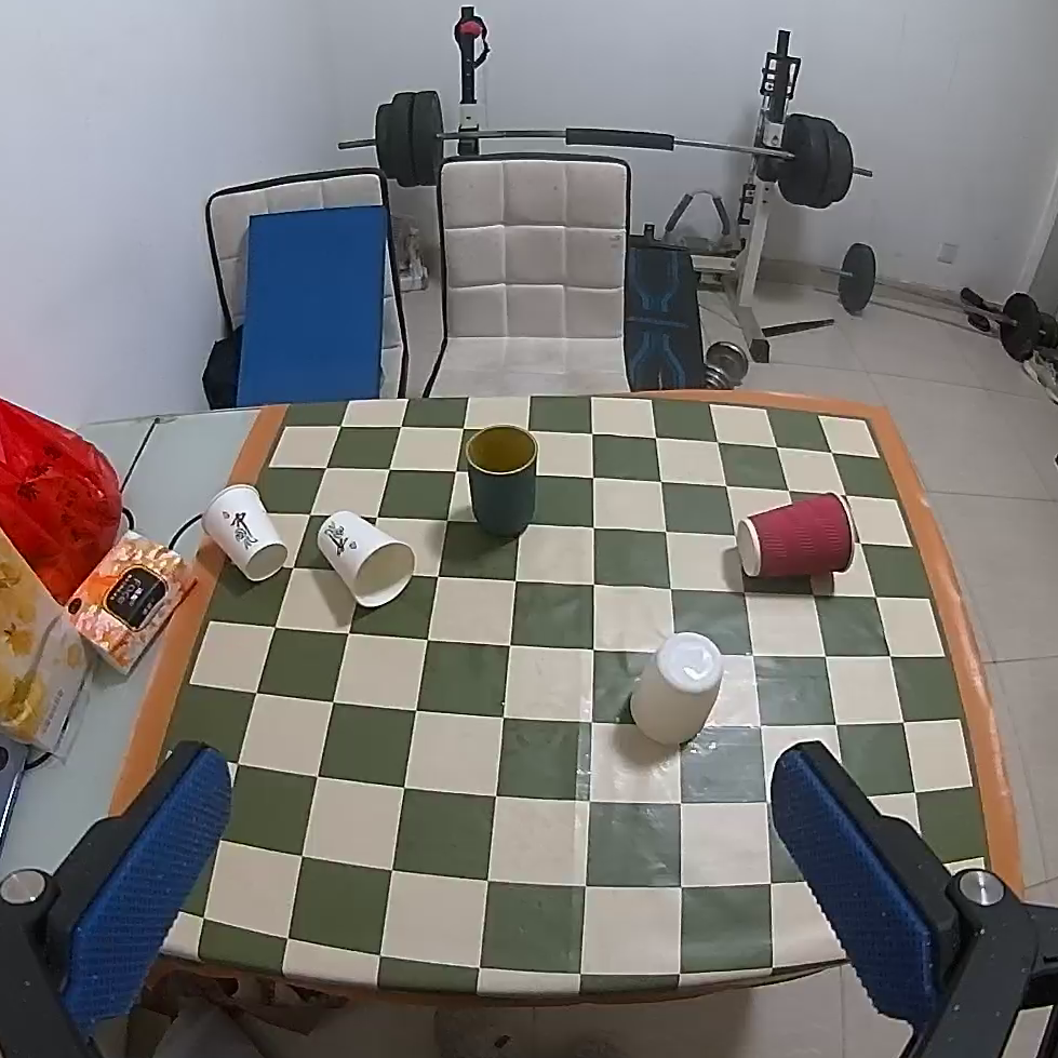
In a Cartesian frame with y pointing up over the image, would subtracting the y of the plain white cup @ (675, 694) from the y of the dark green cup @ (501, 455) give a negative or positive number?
Positive
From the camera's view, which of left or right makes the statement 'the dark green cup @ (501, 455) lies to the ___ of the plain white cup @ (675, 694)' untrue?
Right
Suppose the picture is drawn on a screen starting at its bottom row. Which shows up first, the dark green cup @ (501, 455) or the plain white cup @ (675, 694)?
The plain white cup
